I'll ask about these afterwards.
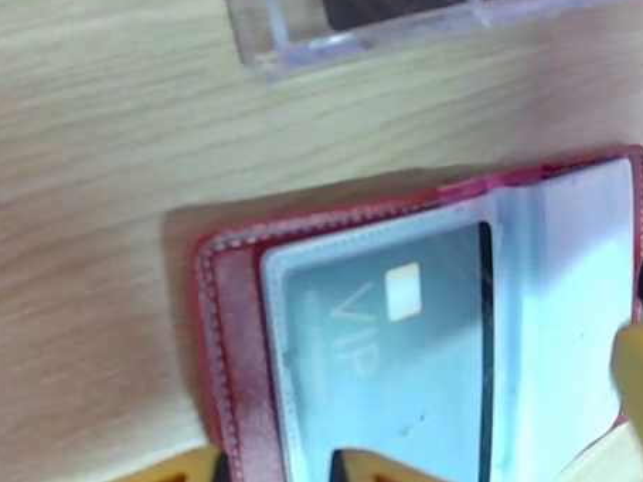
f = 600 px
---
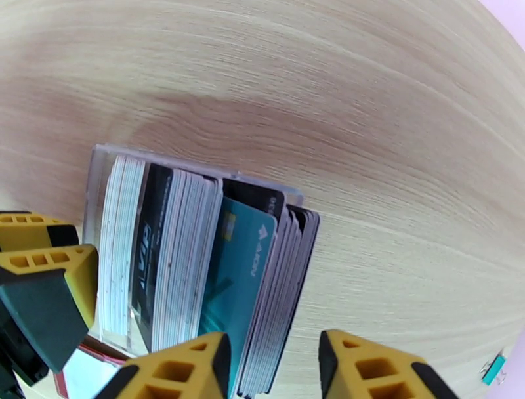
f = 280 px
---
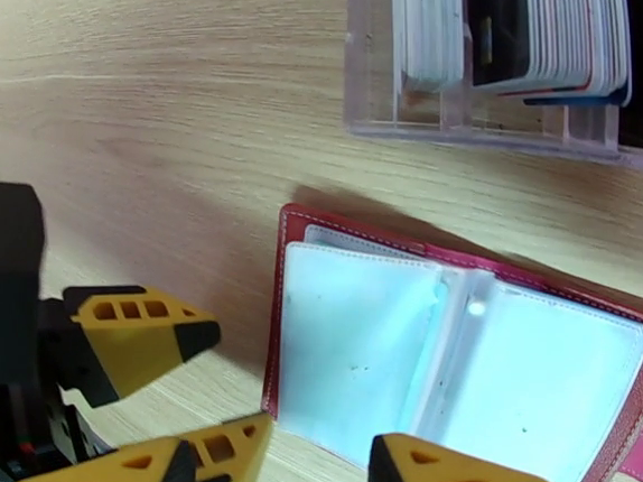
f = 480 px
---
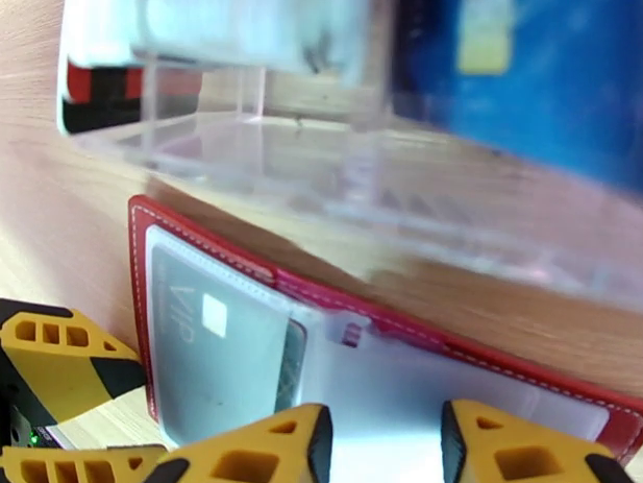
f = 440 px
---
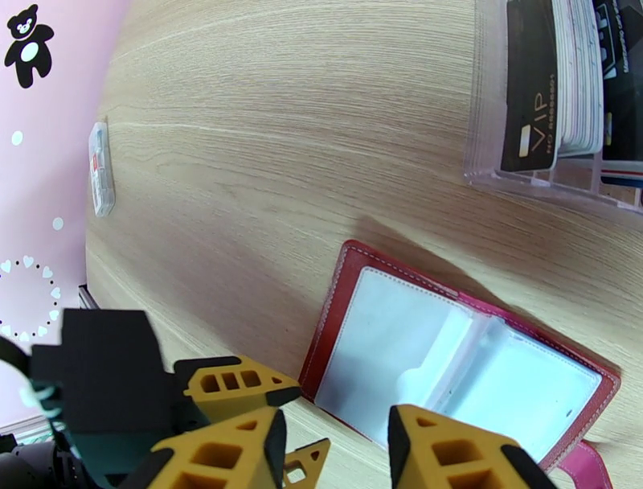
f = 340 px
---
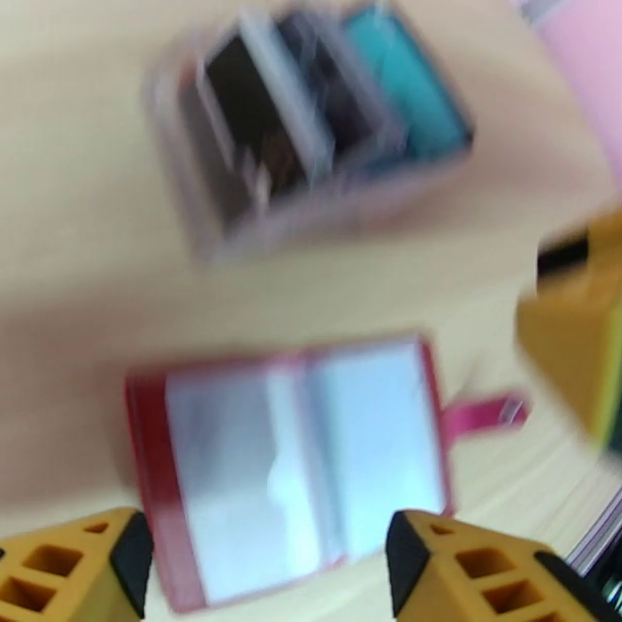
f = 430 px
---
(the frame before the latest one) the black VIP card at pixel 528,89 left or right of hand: right
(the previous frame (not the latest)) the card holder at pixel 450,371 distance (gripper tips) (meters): 0.07
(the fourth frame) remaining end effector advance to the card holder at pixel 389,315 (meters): 0.02
